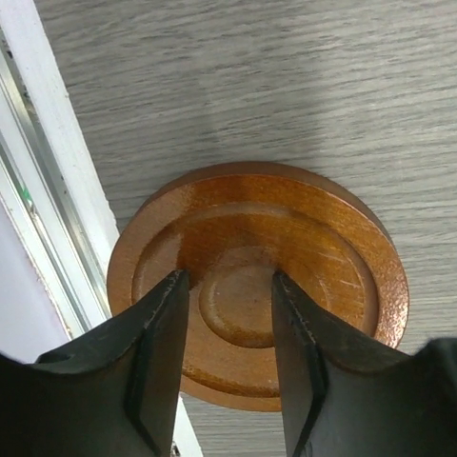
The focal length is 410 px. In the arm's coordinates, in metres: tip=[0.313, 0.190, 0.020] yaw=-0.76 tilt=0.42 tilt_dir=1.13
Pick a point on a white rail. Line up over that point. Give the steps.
White rail: at (56, 162)
Spot straight below the gripper: (229, 280)
Gap right in the picture: about -0.066 m
Gap up in the picture: about 0.038 m
Picture right, in the arm's axes = (cos(yaw), sin(yaw)) = (cos(-0.76), sin(-0.76)) = (0.725, -0.689)
Picture up, in the arm's axes = (-sin(yaw), cos(yaw)) = (0.689, 0.725)
Move = gap right * picture right + gap up * picture up = -0.066 * (0.725, -0.689) + 0.038 * (0.689, 0.725) = (-0.022, 0.073) m
New position = tip + move = (0.313, 0.190) + (-0.022, 0.073) = (0.291, 0.263) m
Distance to move = sqrt((-0.022)^2 + 0.073^2) = 0.076 m
Lined up before the move (within 0.02 m)? 0.076 >= 0.02, so no
